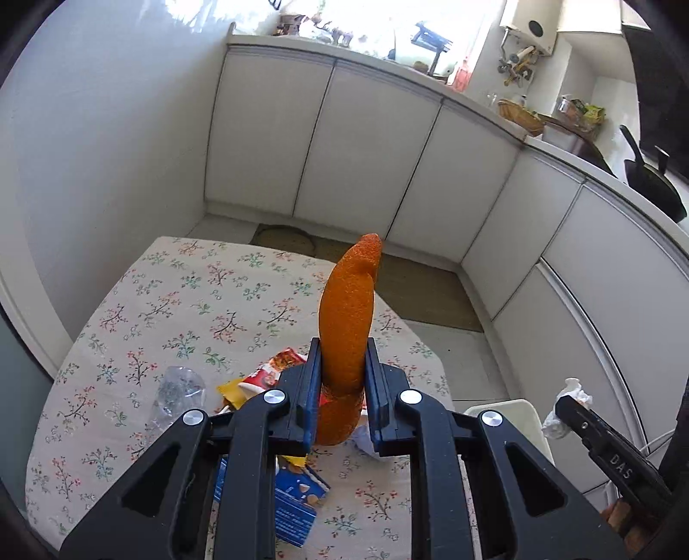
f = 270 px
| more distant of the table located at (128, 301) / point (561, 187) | point (561, 187) |
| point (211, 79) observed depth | 63.0 cm |
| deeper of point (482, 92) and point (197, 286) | point (482, 92) |
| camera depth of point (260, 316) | 40.6 cm |
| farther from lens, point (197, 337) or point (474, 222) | point (474, 222) |
